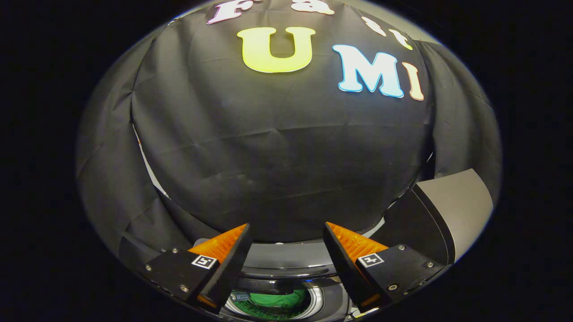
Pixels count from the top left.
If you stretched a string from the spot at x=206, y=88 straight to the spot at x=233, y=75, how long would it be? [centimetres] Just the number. 12.3
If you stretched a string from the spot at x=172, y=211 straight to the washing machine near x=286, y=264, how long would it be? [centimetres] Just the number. 61.1
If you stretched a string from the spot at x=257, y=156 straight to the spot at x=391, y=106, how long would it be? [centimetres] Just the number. 72.1
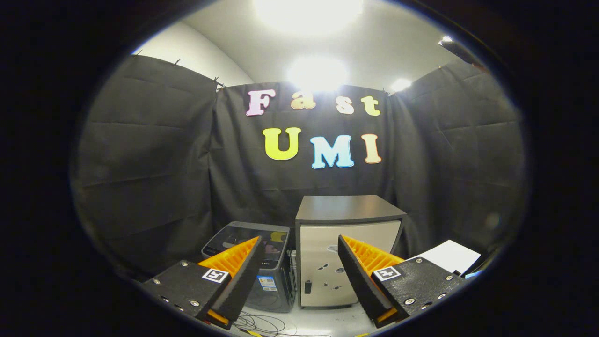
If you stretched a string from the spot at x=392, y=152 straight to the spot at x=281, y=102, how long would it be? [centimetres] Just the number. 119.1
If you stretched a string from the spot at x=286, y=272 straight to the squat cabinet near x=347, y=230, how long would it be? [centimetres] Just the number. 42.2
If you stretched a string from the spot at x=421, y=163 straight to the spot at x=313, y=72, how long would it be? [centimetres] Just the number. 240.6
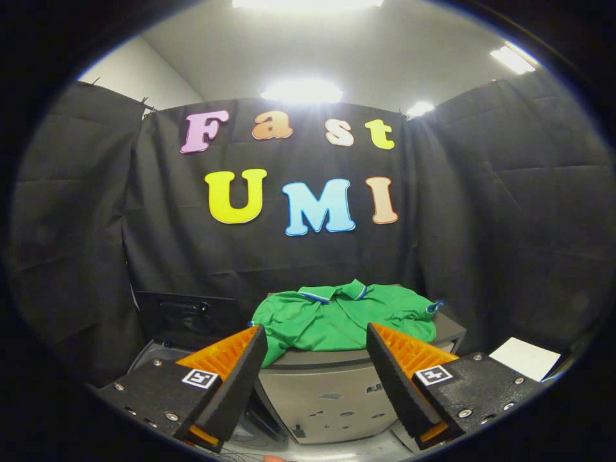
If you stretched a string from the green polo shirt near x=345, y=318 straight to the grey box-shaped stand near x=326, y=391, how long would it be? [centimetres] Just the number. 17.1
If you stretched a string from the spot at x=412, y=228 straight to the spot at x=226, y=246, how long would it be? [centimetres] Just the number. 105.3
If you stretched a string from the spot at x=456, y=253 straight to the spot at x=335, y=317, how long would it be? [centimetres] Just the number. 86.6
